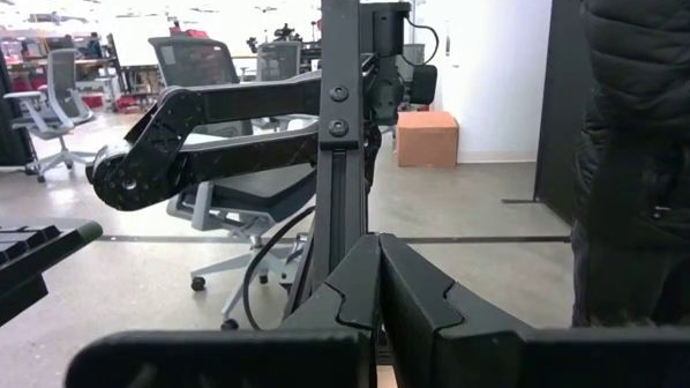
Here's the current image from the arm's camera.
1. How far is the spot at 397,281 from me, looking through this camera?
8.0 centimeters
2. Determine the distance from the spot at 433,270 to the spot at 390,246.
1.7 centimeters
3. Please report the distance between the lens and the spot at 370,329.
5.9 centimeters
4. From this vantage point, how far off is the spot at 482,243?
194.3 centimeters
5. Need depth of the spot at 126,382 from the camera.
3.5 centimeters
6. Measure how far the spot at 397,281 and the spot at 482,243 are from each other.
200.8 centimeters
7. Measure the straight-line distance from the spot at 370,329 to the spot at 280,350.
2.7 centimeters
